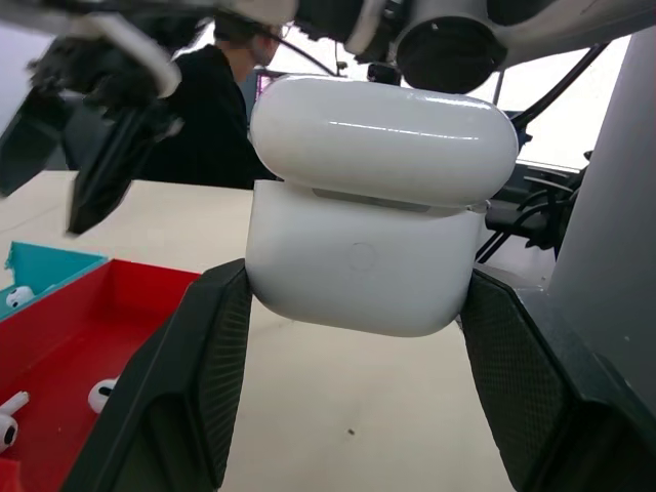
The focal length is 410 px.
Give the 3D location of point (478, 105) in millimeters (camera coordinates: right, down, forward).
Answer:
(29, -27, 76)

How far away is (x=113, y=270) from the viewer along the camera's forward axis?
0.302 m

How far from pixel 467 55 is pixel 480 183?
206 mm

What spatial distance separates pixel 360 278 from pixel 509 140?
0.040 meters

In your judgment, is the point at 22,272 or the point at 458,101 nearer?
the point at 458,101

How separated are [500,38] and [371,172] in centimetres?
22.3

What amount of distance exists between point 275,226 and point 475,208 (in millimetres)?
42

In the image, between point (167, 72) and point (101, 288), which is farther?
point (101, 288)

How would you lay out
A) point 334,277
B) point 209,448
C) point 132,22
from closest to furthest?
point 209,448 → point 334,277 → point 132,22

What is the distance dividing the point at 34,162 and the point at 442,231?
24.2 centimetres

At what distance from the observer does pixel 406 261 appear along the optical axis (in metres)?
0.084

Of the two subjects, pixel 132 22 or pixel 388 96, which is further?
pixel 132 22

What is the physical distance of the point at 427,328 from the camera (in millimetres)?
87

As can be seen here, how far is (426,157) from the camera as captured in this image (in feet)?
0.246

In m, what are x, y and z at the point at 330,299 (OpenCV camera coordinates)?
(0.001, 0.011, 0.088)

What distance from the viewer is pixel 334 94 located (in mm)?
77

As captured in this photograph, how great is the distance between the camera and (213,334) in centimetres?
6.7

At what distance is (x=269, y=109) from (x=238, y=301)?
3.9 cm

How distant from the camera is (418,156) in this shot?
75mm

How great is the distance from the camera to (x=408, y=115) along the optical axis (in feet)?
0.246

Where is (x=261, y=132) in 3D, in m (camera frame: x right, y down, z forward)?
(-0.013, -0.022, 0.078)

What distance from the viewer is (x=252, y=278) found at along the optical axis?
0.091 metres

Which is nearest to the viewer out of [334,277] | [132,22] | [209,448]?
[209,448]
